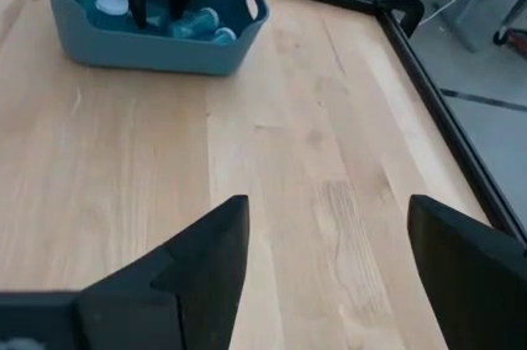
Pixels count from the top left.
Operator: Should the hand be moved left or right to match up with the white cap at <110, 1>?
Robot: left
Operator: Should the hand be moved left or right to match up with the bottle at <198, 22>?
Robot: left
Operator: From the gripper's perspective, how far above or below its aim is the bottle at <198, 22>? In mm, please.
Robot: 23 up
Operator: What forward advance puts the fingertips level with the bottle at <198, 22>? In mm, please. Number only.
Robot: 370
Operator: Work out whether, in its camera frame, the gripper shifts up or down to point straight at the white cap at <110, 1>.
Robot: up
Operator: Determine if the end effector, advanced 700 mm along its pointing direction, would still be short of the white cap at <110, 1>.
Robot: Nope.
